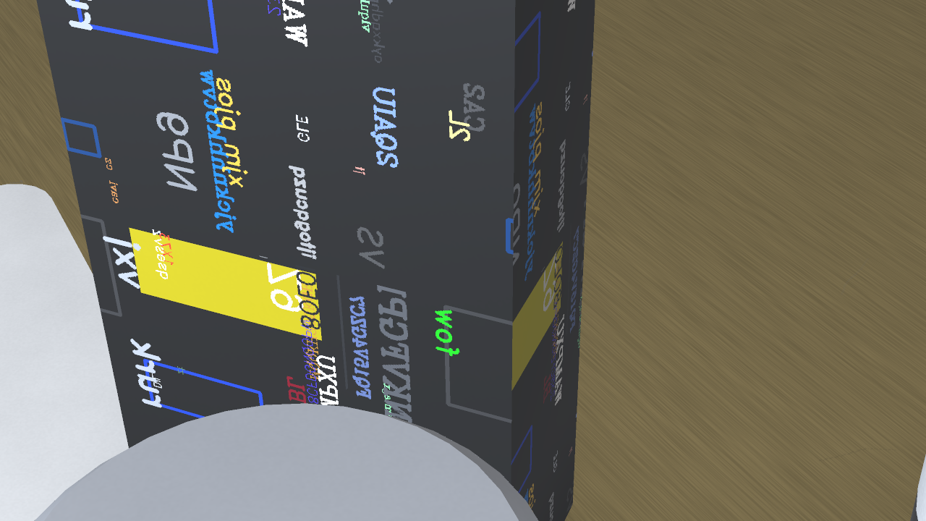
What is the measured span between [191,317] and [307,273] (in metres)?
0.034

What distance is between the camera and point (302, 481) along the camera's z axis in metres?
0.198

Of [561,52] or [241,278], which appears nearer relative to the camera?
[561,52]

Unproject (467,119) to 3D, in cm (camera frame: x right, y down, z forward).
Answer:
(0.1, -2.3, 24.0)

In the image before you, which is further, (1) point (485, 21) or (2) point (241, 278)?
(2) point (241, 278)

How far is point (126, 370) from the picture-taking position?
1.029 feet

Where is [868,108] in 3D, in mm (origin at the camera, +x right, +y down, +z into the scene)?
(136, -51, 490)

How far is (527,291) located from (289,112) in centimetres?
5.4

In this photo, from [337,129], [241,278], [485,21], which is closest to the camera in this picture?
[485,21]

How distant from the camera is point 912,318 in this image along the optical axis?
0.399 meters

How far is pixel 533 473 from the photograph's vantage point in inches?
11.86

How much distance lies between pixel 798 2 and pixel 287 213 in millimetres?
338

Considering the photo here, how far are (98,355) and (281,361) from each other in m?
0.116

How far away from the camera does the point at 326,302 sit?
278 millimetres

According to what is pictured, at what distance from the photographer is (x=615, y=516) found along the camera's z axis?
342mm

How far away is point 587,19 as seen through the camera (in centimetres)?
26.4

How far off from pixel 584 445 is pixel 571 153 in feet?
0.361

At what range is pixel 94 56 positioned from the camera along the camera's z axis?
10.44 inches

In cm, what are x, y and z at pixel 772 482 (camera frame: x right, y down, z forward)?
(7.4, 5.3, 35.0)

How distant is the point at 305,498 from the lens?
7.69 inches

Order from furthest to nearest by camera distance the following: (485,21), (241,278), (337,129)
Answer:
(241,278) > (337,129) > (485,21)

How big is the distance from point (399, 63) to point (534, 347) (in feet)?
0.223

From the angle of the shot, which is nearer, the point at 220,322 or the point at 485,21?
the point at 485,21
